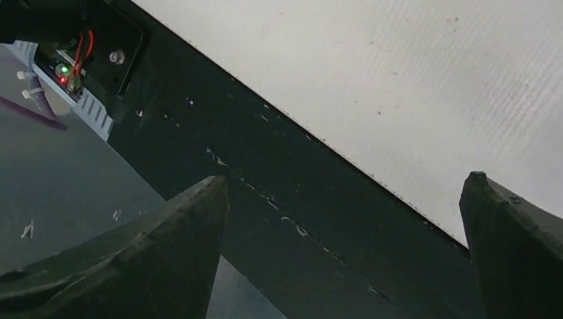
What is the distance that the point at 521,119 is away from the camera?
0.27 metres

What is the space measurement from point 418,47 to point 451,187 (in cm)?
9.5

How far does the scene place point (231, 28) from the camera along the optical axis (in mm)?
382

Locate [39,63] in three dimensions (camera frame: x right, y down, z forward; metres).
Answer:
(-0.248, -0.101, 0.518)

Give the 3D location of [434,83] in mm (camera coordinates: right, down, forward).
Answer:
(100, -50, 294)

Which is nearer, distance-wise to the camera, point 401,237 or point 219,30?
point 401,237

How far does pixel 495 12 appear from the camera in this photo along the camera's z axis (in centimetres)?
26.9

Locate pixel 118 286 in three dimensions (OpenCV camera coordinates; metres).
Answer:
(-0.027, 0.022, 0.086)

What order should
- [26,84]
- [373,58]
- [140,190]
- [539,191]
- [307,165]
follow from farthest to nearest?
[26,84], [140,190], [307,165], [373,58], [539,191]

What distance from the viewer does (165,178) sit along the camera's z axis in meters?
0.43

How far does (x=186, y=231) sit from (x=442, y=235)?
224 millimetres

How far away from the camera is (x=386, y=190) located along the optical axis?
12.55 inches

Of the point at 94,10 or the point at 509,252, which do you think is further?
the point at 94,10

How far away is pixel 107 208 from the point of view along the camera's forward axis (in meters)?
0.48

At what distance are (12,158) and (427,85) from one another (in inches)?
18.69

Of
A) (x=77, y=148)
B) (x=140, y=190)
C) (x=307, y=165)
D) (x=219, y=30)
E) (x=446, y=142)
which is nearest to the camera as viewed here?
(x=446, y=142)

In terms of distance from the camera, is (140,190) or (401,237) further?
(140,190)

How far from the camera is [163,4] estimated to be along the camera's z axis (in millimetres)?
423

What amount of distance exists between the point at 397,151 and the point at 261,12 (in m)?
0.15

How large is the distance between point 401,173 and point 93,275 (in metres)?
0.26

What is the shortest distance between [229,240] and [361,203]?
0.408 ft

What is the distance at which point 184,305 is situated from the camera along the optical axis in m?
0.12

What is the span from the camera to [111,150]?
18.58 inches
